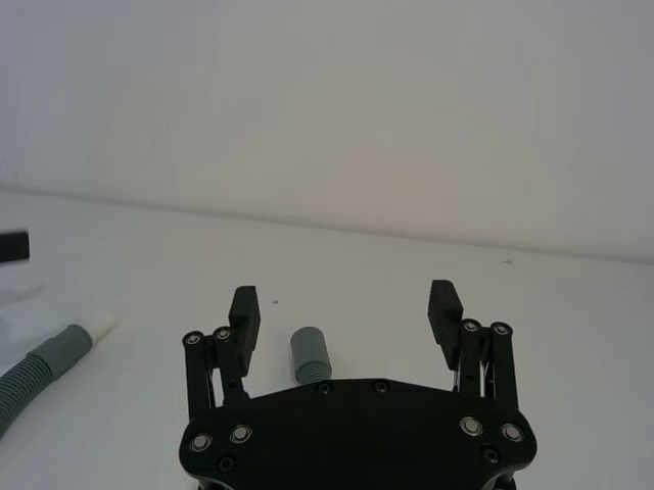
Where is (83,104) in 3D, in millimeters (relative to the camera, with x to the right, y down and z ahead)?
(-297, -170, 481)

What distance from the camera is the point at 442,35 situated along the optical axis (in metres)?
0.36

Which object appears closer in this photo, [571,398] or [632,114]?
[571,398]

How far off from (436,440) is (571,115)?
0.39 metres

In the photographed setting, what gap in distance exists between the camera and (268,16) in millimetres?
386

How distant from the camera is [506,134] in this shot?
15.83 inches

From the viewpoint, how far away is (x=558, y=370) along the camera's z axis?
316 millimetres

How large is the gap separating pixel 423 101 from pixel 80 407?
0.39 metres

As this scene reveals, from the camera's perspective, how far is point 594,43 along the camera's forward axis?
347 millimetres

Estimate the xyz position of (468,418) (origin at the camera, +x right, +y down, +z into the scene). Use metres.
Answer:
(0.037, 0.046, 0.105)

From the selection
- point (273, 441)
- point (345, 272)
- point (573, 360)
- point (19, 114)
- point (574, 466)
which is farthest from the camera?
point (19, 114)

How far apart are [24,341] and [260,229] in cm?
24.9

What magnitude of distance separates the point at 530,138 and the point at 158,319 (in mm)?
394

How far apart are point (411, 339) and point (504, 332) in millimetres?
196

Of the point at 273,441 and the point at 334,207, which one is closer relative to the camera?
the point at 273,441

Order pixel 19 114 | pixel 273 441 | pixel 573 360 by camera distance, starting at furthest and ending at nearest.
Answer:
pixel 19 114 > pixel 573 360 > pixel 273 441

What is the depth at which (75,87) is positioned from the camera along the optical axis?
47.0cm

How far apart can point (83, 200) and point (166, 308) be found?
0.29 metres

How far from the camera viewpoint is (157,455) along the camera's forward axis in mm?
247

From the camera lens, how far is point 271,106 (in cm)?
43.5

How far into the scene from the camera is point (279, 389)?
0.939ft

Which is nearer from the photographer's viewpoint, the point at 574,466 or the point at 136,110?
the point at 574,466

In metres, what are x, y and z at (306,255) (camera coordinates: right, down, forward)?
(-0.025, 0.012, 0.435)
